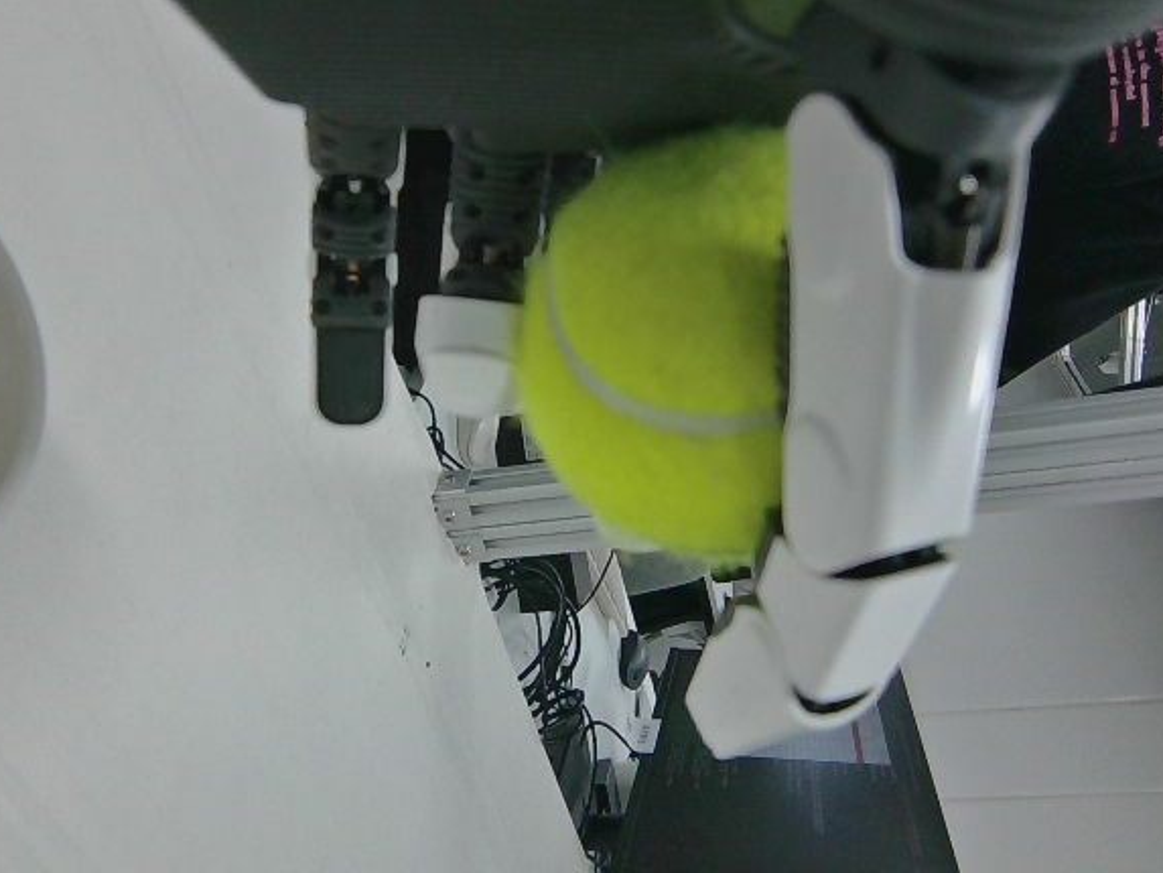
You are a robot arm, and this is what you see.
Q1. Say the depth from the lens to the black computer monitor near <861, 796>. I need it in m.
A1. 0.996m

